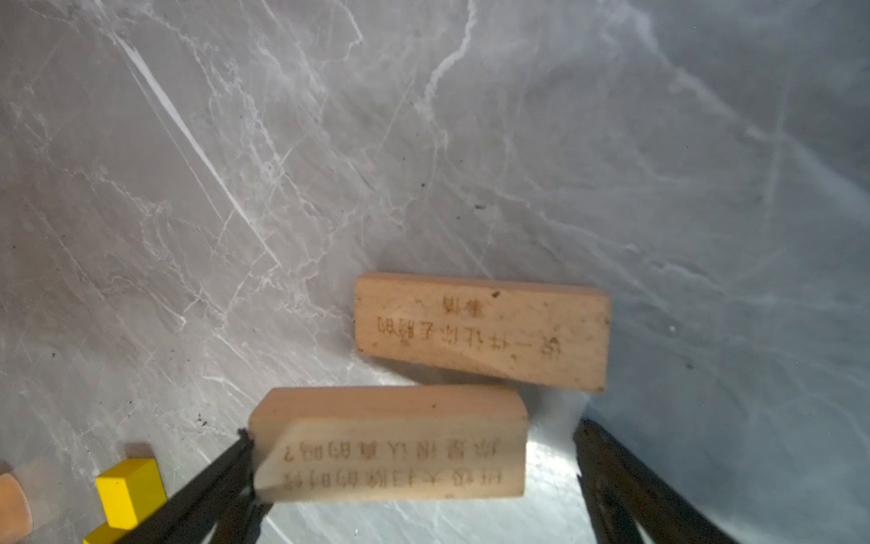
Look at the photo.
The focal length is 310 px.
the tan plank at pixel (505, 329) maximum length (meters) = 0.074
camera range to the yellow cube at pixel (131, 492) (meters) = 0.165
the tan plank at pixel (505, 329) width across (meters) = 0.026
